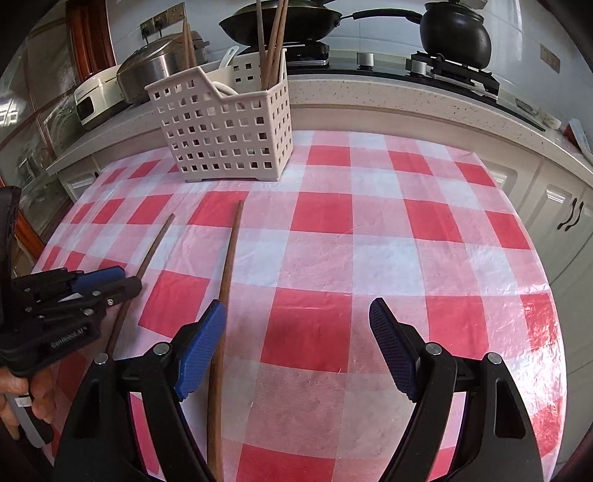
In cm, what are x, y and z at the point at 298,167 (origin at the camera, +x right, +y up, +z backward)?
(0.1, 9.7, -27.5)

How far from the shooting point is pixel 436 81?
0.32 meters

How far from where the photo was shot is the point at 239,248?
0.20 meters

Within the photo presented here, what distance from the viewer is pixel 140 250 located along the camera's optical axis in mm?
208

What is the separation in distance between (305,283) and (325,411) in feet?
0.31

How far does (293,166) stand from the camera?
0.910ft

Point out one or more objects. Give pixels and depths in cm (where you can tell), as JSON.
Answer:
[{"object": "black pot", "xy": [456, 33]}, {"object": "kitchen counter", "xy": [407, 96], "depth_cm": 25.1}, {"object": "wok", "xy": [309, 26]}, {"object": "white perforated utensil caddy", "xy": [230, 125], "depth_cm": 20.9}]

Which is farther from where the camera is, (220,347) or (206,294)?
(206,294)

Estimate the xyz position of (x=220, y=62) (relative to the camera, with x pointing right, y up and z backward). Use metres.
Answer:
(-0.098, 0.232, -0.209)

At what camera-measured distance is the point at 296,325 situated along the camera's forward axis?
0.490 ft

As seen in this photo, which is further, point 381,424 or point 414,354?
point 381,424

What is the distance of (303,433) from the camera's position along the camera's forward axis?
0.332 ft

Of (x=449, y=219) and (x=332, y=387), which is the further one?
(x=449, y=219)

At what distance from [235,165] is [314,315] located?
0.19 metres

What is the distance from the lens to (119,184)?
329mm

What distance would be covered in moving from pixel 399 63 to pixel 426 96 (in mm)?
555

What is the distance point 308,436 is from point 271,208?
0.655 feet

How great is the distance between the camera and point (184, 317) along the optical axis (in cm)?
15.6
